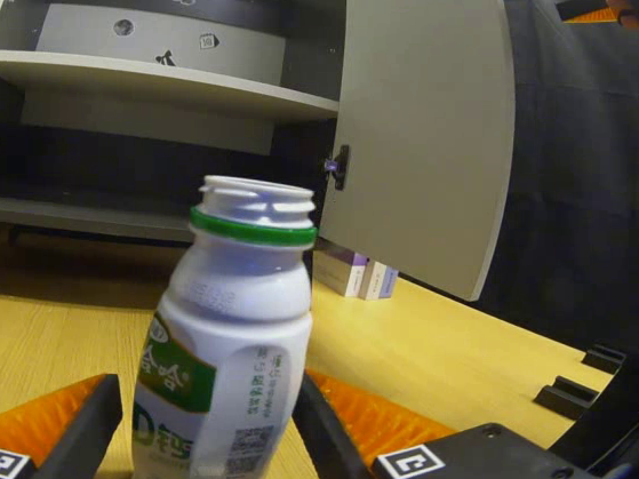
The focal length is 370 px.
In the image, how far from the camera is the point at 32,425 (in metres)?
0.075

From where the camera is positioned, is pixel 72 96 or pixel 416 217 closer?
pixel 416 217

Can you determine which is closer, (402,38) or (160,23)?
(402,38)

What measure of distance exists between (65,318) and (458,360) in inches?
20.82

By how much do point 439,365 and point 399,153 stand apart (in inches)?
12.52

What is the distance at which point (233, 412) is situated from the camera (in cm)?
10.4

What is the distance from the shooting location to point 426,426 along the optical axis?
4.15 inches

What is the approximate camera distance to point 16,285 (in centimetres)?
36.4

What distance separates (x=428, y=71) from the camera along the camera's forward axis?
1.114 ft

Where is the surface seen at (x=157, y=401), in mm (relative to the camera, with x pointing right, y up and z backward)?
(-50, -64, -104)

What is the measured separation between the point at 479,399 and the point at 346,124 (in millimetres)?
433

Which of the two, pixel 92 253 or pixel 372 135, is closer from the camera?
pixel 372 135

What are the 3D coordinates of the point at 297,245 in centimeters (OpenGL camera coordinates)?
(-0.6, -0.2, -10.8)

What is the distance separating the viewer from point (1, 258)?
0.413m

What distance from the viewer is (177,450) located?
0.342ft

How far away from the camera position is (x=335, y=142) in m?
0.480

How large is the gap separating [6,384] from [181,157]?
0.522 m

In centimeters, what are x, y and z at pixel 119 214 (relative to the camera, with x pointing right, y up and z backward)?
(-24.1, 3.2, -39.5)

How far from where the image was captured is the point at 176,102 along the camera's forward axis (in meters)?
0.513

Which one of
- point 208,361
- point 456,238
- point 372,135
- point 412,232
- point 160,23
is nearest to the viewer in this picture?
point 208,361

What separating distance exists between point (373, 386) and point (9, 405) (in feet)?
1.174

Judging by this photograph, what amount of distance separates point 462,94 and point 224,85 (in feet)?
0.878

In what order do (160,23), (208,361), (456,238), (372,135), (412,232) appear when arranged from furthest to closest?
(160,23)
(372,135)
(412,232)
(456,238)
(208,361)
